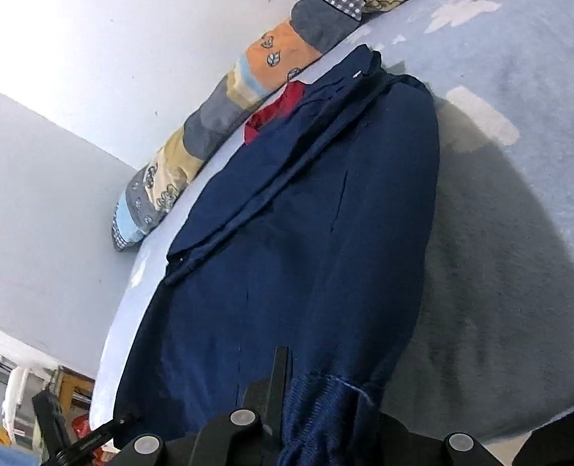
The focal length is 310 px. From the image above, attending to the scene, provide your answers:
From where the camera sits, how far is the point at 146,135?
1411mm

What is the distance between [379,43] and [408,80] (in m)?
0.230

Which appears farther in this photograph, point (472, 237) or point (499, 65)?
point (499, 65)

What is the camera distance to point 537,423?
8.4cm

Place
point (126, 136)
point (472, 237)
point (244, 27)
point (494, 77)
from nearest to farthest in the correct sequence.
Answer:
point (472, 237), point (494, 77), point (244, 27), point (126, 136)

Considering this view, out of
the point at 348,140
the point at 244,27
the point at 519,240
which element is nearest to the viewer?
the point at 519,240

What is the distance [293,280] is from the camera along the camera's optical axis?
10.40 inches

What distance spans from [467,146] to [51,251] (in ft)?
4.338

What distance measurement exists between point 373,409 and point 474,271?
0.117 m

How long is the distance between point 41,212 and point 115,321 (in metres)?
0.613

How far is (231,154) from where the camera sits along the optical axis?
76.1 cm

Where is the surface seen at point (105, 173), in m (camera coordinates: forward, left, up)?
(1.375, 0.914, 0.330)

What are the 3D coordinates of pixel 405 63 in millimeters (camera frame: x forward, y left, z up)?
(334, -145, 220)

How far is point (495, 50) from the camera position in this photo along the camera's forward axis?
8.40 inches

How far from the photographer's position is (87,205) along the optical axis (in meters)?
1.209

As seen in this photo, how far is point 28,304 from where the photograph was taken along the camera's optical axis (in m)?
0.815

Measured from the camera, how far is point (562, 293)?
0.349 feet

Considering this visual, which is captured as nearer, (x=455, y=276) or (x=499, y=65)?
(x=455, y=276)

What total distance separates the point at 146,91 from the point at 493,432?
1.564 metres

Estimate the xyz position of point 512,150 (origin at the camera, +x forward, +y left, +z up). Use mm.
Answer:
(163, -148, 61)

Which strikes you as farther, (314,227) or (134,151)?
(134,151)

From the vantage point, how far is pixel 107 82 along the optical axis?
1184 millimetres

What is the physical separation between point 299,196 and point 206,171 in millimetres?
623
